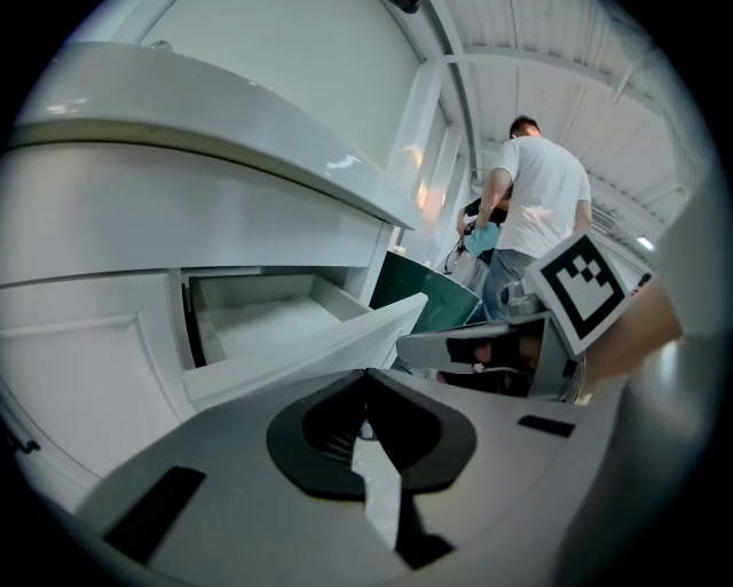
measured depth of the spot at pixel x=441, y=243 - 248 cm
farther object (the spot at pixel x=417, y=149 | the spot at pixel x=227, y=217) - the spot at pixel x=417, y=149
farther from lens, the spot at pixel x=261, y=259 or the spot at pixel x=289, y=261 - the spot at pixel x=289, y=261
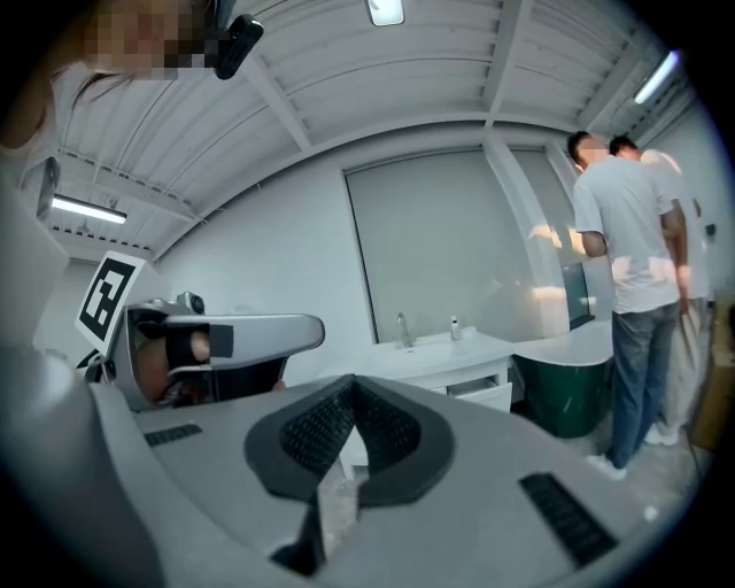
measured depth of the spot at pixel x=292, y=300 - 139 cm
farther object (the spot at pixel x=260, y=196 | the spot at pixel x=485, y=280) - the spot at pixel x=260, y=196
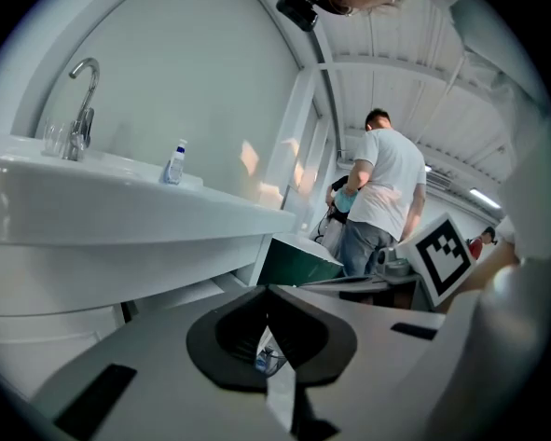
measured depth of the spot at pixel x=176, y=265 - 15 cm
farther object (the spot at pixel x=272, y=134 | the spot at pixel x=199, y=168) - the spot at pixel x=272, y=134
